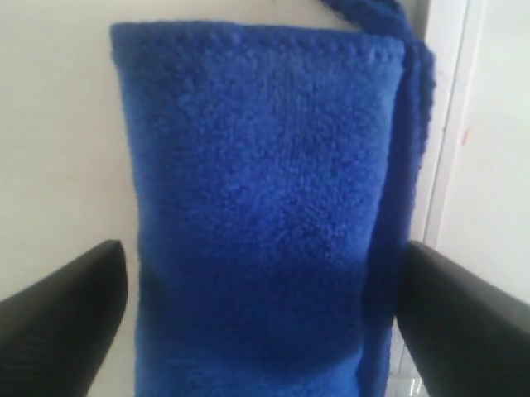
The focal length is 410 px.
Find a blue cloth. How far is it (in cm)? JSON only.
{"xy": [277, 136], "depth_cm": 8.7}
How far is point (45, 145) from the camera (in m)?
0.130
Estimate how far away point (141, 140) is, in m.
0.092
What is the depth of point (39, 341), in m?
0.075
